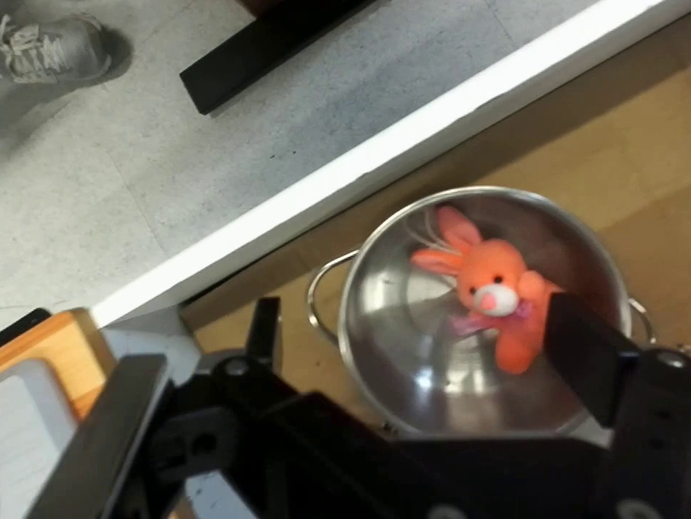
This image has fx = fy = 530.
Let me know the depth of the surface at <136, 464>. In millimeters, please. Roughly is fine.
87 mm.

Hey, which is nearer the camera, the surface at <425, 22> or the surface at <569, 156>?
The surface at <569, 156>.

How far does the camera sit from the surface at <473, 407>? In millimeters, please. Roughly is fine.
252 mm.

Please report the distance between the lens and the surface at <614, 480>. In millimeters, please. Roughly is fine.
73 mm.

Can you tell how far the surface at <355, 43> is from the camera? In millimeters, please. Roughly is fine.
761 mm.

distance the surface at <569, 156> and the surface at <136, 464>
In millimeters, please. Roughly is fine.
251 mm.

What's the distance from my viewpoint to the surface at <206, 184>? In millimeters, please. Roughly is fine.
827 mm.

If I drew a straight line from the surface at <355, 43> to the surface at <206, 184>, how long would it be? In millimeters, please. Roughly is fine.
310 mm.

